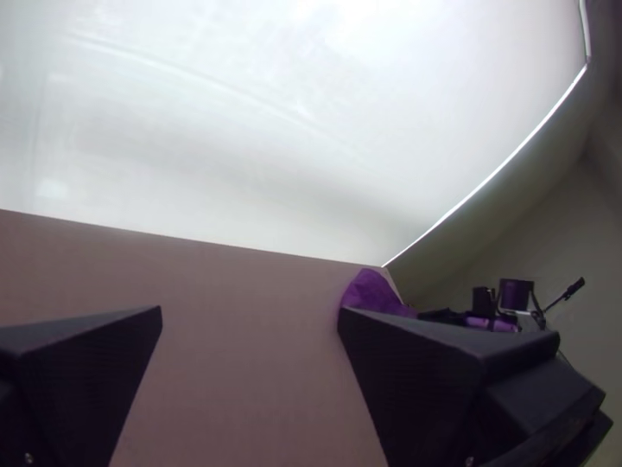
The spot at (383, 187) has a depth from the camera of 79.2 centimeters.
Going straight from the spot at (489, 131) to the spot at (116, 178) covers 100.5 centimeters.
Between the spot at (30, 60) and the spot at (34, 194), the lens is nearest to the spot at (30, 60).
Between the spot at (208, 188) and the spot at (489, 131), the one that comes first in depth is the spot at (208, 188).
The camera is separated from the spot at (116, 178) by 46.3 centimeters.
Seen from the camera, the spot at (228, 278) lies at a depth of 49.1 centimeters.
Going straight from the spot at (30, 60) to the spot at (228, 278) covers 49.9 centimeters.
